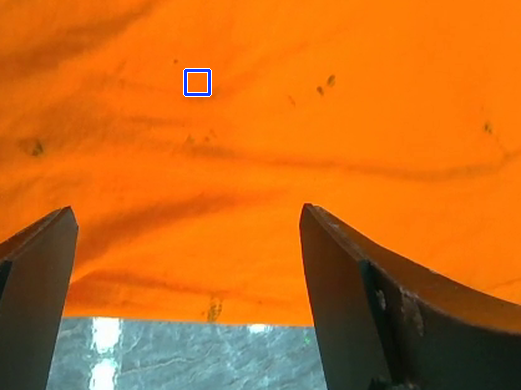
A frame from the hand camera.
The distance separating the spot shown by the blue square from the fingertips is 11 centimeters.
